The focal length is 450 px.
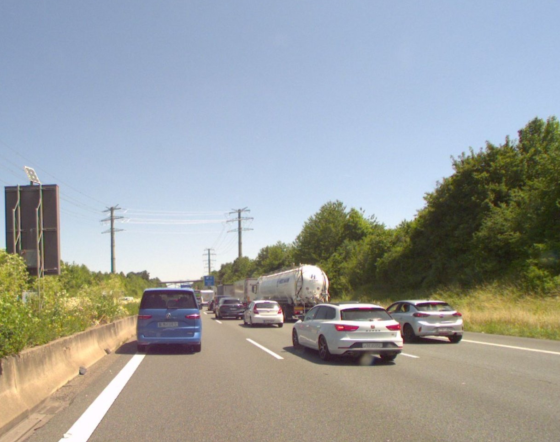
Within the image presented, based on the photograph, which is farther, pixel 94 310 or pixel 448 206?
pixel 448 206

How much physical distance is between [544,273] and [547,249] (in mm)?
2053

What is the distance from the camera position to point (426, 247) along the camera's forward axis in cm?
3965

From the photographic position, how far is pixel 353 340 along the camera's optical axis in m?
10.4

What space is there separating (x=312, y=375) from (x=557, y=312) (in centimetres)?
1541

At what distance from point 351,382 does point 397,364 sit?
2.92 meters

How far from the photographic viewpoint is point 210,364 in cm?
984

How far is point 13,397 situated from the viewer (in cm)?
495

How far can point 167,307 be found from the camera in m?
11.9

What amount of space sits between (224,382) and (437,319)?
1025 centimetres

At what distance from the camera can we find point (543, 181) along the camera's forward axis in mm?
34265

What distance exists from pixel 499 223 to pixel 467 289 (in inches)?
187

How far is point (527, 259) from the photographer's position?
31.0 meters

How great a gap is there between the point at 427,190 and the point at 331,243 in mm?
26214

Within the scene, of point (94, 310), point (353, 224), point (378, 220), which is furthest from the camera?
point (378, 220)

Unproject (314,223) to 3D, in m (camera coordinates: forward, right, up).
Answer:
(77.19, 4.83, -0.55)

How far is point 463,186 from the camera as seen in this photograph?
4004 cm

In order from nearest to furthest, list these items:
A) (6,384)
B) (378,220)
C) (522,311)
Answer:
(6,384) < (522,311) < (378,220)

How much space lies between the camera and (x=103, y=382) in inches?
288

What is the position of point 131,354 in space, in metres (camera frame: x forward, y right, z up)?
(11.54, -4.09, -3.60)

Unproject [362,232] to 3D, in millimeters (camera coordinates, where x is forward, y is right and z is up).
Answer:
(66989, 10567, -1928)

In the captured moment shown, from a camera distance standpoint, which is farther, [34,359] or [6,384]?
[34,359]
